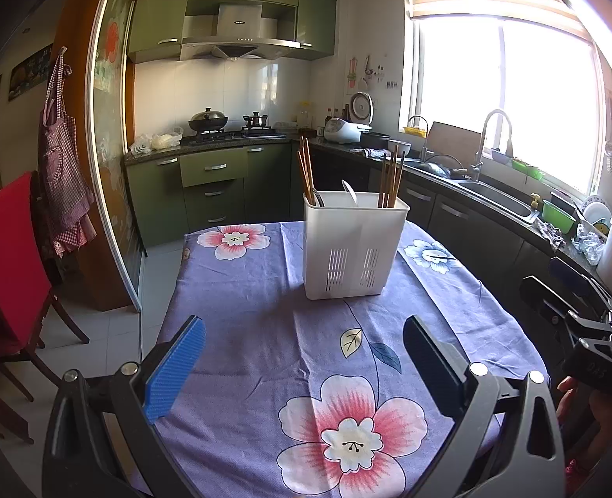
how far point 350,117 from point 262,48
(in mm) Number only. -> 952
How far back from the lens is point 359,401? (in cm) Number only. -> 23
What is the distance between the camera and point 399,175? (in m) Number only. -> 0.34
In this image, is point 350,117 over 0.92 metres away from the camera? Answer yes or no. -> Yes.
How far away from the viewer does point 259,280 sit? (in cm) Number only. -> 41
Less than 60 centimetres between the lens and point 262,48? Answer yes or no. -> No.
